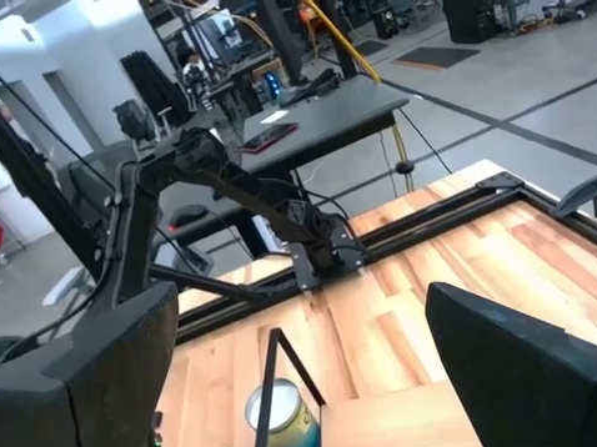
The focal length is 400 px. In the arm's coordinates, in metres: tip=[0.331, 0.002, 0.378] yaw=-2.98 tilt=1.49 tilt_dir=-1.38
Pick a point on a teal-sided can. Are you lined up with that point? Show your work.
Teal-sided can: at (291, 418)
Spot straight below the gripper: below the image
Offset right in the image ≈ -0.117 m
Offset up in the image ≈ 0.214 m
Image right, in the arm's axes = (cos(yaw), sin(yaw)) = (cos(-2.98), sin(-2.98)) = (-0.987, -0.161)
Image up, in the arm's axes = (-sin(yaw), cos(yaw)) = (0.161, -0.987)
Move = offset right × image right + offset up × image up = -0.117 × (-0.987, -0.161) + 0.214 × (0.161, -0.987) = (0.150, -0.192) m
Target = tip + move = (0.331, 0.002) + (0.150, -0.192) = (0.481, -0.190) m
Distance to move = √(0.150² + (-0.192)²) = 0.244 m
Lined up (within 0.02 m)? 0.244 ≥ 0.02, so no
